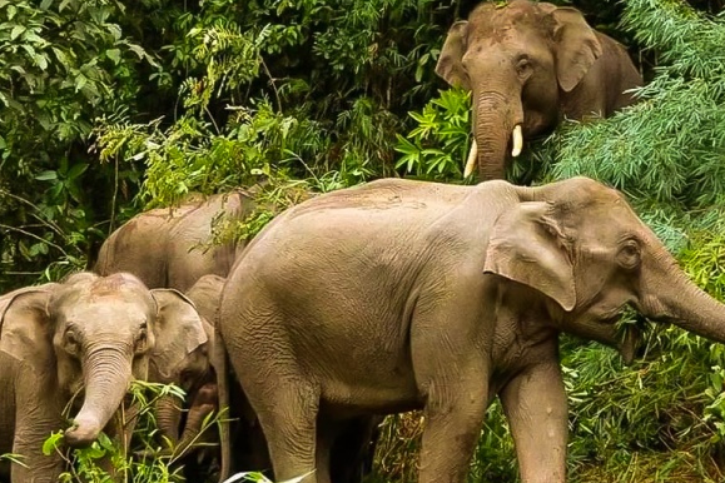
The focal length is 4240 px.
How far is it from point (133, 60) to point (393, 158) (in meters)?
2.24

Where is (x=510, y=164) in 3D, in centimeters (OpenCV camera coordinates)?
(78, -41, 2249)

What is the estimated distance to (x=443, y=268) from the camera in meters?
16.6

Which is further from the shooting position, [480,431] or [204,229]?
[204,229]

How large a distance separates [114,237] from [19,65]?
6.33 feet

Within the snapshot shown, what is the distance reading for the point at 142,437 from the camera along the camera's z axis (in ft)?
56.3

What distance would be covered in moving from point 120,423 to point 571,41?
747 cm

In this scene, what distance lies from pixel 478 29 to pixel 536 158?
0.79 metres

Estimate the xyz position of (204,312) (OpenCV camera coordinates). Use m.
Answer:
(-0.73, 0.33, 19.50)

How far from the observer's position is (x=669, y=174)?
66.3ft

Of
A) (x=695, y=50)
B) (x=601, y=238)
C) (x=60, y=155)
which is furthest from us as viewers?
(x=60, y=155)

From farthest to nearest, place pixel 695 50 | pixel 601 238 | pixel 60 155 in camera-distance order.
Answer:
pixel 60 155, pixel 695 50, pixel 601 238

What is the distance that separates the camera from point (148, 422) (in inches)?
686

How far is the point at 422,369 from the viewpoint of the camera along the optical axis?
16.6 meters

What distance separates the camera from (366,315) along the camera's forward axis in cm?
1706

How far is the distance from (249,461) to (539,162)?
13.2 feet

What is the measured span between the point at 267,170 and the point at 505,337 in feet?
14.6

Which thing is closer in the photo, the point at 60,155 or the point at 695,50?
the point at 695,50

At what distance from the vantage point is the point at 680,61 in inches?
820

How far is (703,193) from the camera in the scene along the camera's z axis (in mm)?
20257

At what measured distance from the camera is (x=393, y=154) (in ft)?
78.0

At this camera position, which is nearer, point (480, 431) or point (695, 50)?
point (480, 431)

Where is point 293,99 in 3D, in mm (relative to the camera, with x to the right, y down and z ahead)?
(-410, -846, 25235)
